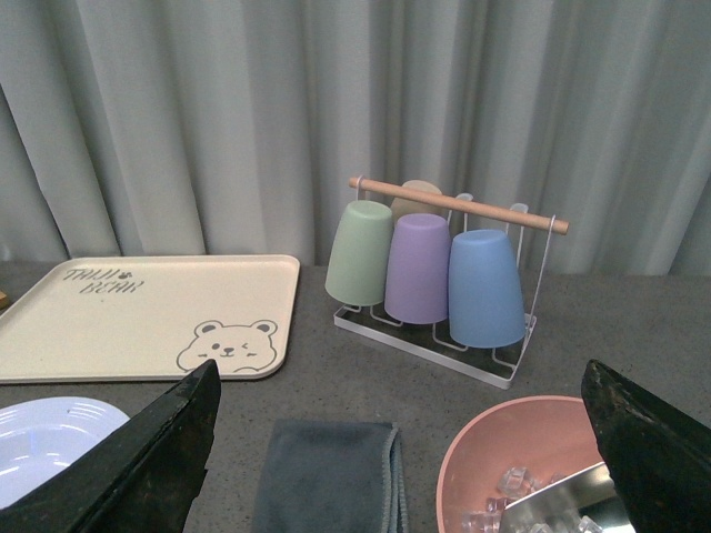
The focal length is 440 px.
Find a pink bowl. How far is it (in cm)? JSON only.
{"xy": [533, 468], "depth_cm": 34.9}
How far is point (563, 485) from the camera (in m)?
0.307
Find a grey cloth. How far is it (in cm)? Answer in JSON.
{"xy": [328, 479], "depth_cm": 37.2}
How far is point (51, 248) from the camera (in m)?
0.712
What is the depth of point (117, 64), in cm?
55.0
